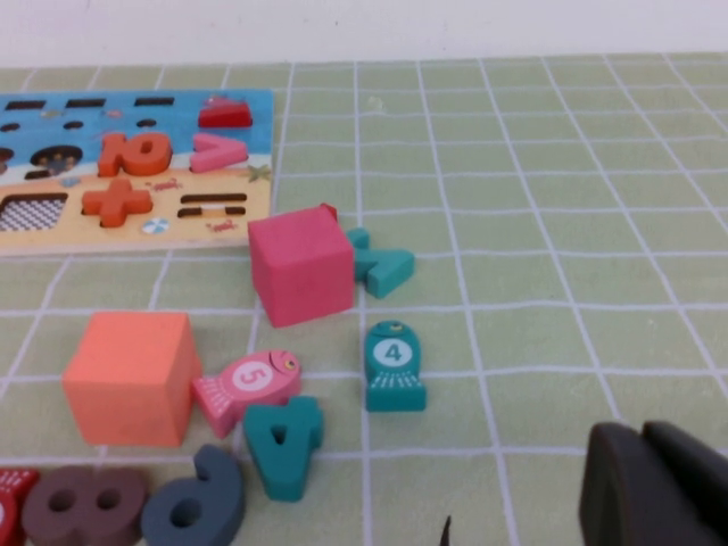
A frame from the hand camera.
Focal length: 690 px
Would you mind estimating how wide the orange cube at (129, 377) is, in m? About 0.046 meters.
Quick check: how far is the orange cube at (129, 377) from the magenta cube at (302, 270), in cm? Somewhere around 8.5 centimeters.
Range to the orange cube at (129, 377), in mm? I'd estimate 235 millimeters.
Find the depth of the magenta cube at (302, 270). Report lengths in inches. About 11.3 inches.
